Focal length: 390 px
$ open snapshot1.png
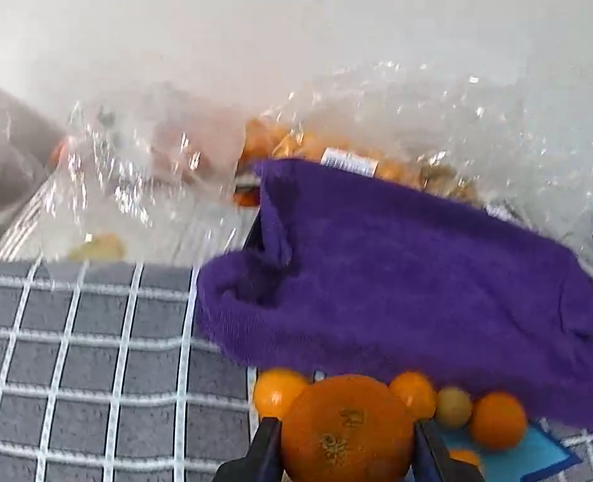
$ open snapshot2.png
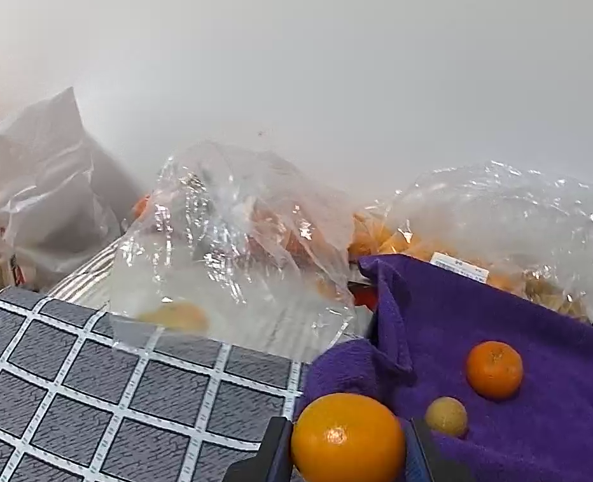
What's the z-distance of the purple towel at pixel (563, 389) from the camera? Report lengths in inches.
9.4
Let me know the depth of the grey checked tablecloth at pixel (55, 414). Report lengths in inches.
6.2
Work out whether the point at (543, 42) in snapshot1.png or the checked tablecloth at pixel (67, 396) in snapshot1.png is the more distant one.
point at (543, 42) in snapshot1.png
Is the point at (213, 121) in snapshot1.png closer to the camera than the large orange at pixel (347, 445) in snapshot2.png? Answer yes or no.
No.
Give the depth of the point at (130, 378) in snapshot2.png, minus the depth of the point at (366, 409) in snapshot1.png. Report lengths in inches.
3.6
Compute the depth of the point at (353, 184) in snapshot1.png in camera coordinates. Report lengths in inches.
14.7
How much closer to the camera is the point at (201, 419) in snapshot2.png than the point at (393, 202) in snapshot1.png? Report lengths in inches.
7.9
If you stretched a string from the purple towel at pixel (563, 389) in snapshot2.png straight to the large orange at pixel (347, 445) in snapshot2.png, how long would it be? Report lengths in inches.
9.9
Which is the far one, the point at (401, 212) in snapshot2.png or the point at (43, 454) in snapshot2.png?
point at (401, 212) in snapshot2.png
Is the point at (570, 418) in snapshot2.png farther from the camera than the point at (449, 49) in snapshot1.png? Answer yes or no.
No.
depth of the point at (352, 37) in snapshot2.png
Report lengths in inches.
16.0
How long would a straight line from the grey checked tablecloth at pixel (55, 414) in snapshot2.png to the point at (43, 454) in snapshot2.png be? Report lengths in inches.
1.0
